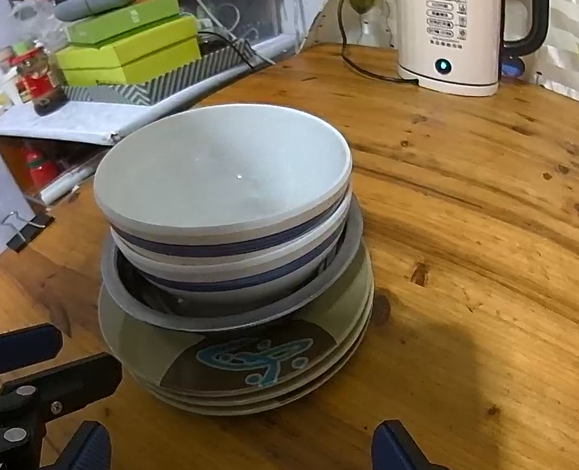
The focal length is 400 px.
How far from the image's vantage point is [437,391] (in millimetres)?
179

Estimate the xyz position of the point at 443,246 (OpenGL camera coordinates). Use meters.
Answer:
(0.104, -0.004, -0.256)

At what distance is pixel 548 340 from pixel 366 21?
0.673 m

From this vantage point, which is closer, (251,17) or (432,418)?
(432,418)

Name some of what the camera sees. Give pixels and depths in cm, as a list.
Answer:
- round wooden table (531, 300): 21.6 cm
- white electric kettle (454, 15): 40.0 cm
- grey-rimmed dark bowl (240, 319): 14.7 cm

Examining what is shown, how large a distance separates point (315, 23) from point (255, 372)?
624 millimetres

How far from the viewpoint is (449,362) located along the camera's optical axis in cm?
19.1

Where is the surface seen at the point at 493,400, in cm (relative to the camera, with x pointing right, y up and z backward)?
(10.6, -7.7, -17.1)

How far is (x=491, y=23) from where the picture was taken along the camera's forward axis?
403mm

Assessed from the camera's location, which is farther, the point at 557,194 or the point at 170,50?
the point at 170,50

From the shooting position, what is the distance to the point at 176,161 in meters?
0.196

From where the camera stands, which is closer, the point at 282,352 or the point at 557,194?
the point at 282,352

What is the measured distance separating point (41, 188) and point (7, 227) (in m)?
0.208

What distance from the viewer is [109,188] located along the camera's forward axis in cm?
15.7

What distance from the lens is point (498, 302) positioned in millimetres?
217

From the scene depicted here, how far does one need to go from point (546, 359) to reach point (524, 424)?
1.77 inches

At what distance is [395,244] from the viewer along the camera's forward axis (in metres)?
0.260

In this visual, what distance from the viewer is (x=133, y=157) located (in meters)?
0.183
